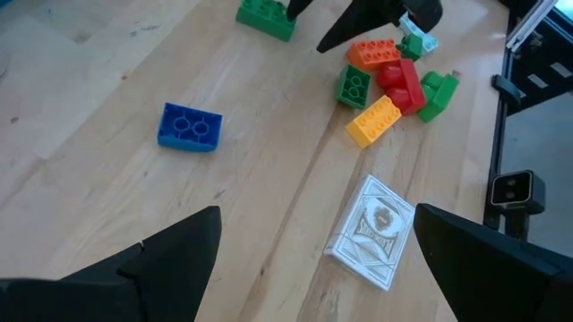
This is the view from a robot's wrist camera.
Input: To make the small blue brick at pixel (190, 125) bump the green brick at pixel (353, 86) by a sideways shove, should the shove go rightward or leftward, as the camera sees it?
A) leftward
B) rightward
Output: B) rightward
Input: If the green brick at pixel (353, 86) started tipping sideways toward the small blue brick at pixel (190, 125), which side of the green brick at pixel (353, 86), right or left as the camera sees it, would need a brace?
A) right
B) left
Output: B) left
